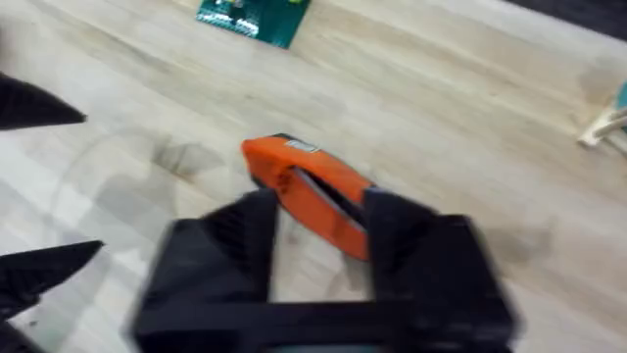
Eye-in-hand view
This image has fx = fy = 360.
the spot at column 608, row 168 depth (from camera):
40.7 cm
the spot at column 148, row 75 camera distance:
54.7 cm
farther item, the spot at column 317, row 224 vs the spot at column 435, row 78:
the spot at column 435, row 78
the spot at column 303, row 159 camera depth:
38.1 cm
the spot at column 598, row 335 depth estimate:
38.0 cm
distance from the spot at column 435, row 78 to the spot at column 148, row 75:
42.0 cm
the spot at column 405, row 170 depth value:
44.9 cm
